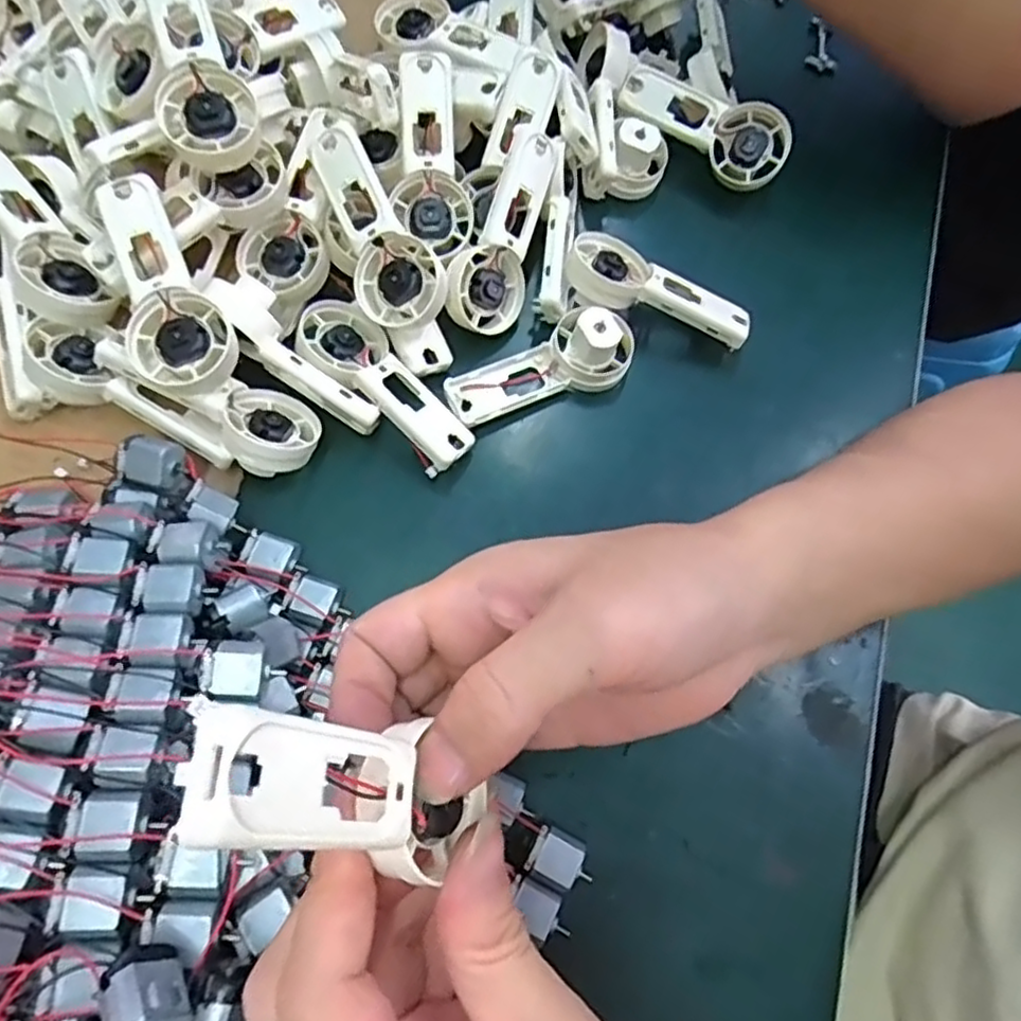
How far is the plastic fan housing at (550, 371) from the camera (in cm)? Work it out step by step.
Edge pixels: (461, 420), (630, 327)
Physical size ~ 9.1 cm
Apparent size = sqrt((630 - 461)**2 + (420 - 327)**2) = 193 px
Focal length ~ 710 px
Depth = focal length * physical size / apparent size = 710 * 9.1 / 193 = 33.5 cm
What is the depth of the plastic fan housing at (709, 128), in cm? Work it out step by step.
Edge pixels: (623, 83), (784, 163)
Physical size ~ 9.4 cm
Apparent size = sqrt((784 - 623)**2 + (163 - 83)**2) = 180 px
Depth = focal length * physical size / apparent size = 710 * 9.4 / 180 = 37.1 cm
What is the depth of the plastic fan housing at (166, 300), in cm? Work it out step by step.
Edge pixels: (98, 187), (208, 393)
Physical size ~ 9.4 cm
Apparent size = sqrt((208 - 98)**2 + (393 - 187)**2) = 234 px
Depth = focal length * physical size / apparent size = 710 * 9.4 / 234 = 28.5 cm
